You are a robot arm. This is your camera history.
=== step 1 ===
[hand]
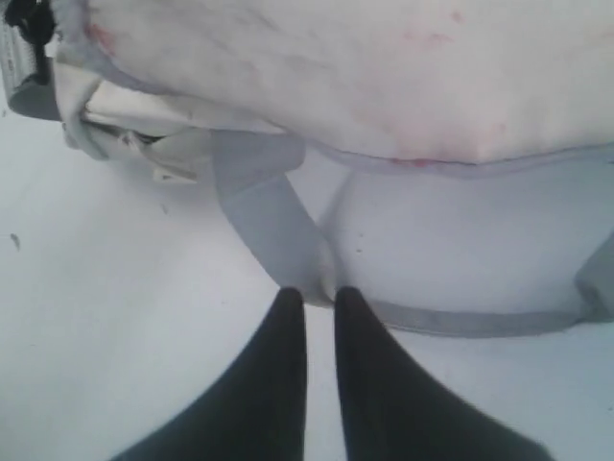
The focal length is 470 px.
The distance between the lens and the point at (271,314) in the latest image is 10.6 cm.
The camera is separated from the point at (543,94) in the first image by 17.8 cm.
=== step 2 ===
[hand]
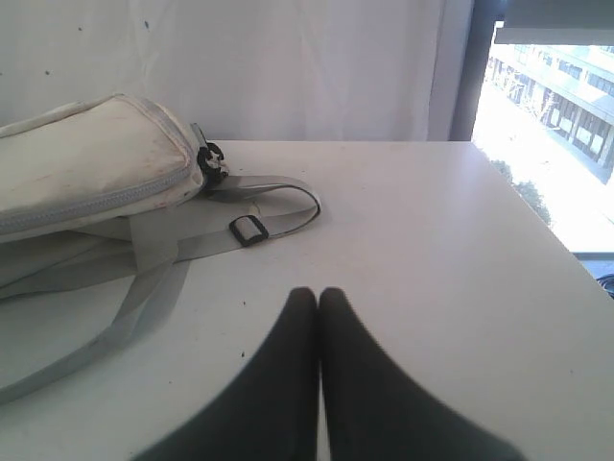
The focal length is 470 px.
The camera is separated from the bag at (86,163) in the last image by 44.1 cm.
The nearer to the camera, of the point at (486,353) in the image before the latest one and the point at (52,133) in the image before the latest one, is the point at (486,353) in the image before the latest one.
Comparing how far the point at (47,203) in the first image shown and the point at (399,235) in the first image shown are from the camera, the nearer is the point at (399,235) in the first image shown.
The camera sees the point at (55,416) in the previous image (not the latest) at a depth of 32.6 cm.
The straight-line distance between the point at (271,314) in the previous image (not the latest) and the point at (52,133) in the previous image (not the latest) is 27.6 cm.
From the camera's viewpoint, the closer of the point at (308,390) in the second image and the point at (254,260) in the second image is the point at (308,390) in the second image.
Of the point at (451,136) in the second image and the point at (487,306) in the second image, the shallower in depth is the point at (487,306) in the second image.
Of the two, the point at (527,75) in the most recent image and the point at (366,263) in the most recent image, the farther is the point at (527,75) in the most recent image.
